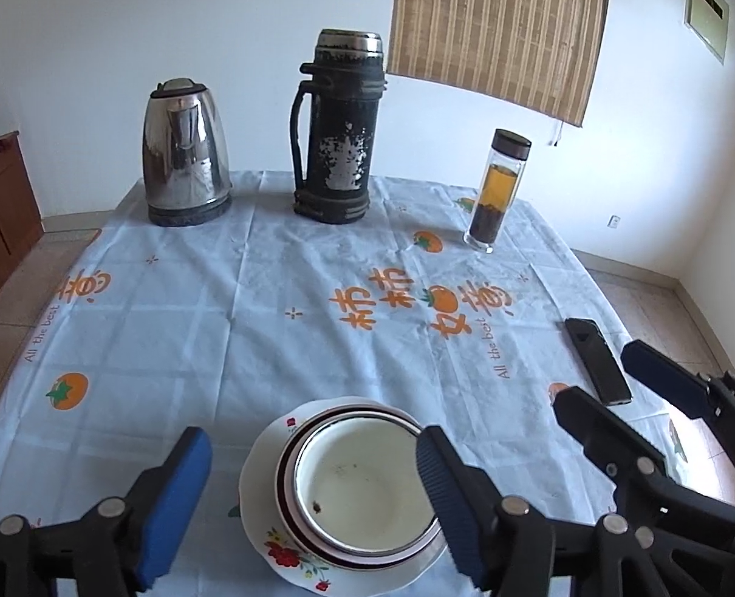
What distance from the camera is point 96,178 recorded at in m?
1.692

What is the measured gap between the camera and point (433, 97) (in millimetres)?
1691

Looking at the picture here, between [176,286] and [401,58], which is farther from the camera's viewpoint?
[401,58]

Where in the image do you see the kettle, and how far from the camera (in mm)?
(184, 152), 513 mm

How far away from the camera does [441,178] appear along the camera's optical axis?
1.988 meters

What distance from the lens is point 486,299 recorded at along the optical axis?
21.67 inches

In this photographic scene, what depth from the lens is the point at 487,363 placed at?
1.490 feet

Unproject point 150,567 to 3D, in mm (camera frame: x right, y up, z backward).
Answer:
(-47, -61, -57)

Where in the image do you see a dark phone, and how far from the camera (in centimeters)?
[599,359], 49.3 centimeters

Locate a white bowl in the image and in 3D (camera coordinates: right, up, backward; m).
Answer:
(360,486), at (-0.002, -0.150, -0.271)

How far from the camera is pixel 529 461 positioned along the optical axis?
0.356 metres

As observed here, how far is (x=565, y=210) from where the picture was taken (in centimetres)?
214.6

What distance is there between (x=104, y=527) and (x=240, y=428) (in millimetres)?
289

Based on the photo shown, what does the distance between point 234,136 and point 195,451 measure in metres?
1.945

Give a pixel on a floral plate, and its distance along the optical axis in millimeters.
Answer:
(287, 559), 216 millimeters

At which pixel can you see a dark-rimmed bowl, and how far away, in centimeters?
[284, 470], 22.9 centimeters

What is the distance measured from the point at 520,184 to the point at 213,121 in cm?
193.9

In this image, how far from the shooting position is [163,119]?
46.6 centimetres

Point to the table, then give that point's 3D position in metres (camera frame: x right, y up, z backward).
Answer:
(214, 286), at (-0.206, 0.018, -0.473)

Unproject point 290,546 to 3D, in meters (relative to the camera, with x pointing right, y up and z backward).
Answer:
(-0.053, -0.184, -0.228)

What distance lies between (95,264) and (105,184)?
5.858 feet

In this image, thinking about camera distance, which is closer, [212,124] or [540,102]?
[212,124]
